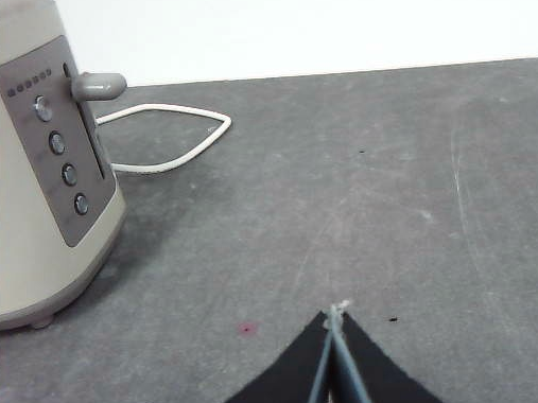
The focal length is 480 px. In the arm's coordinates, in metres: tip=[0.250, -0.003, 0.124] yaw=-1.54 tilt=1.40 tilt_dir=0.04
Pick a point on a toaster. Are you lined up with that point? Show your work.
Toaster: at (40, 168)
Spot straight below the gripper: below the picture
Gap right in the picture ≈ -0.169 m
Gap up in the picture ≈ 0.146 m
Picture right, in the arm's axes = (cos(yaw), sin(yaw)) = (cos(-1.54), sin(-1.54)) = (0.031, -1.000)
Picture up, in the arm's axes = (-sin(yaw), cos(yaw)) = (1.000, 0.031)
Move = gap right × picture right + gap up × picture up = -0.169 × (0.031, -1.000) + 0.146 × (1.000, 0.031) = (0.141, 0.174) m
Target = tip + move = (0.250, -0.003) + (0.141, 0.174) = (0.391, 0.171) m
Length of the move = √(0.141² + 0.174²) = 0.224 m
Lined up (within 0.02 m)? 0.224 ≥ 0.02, so no
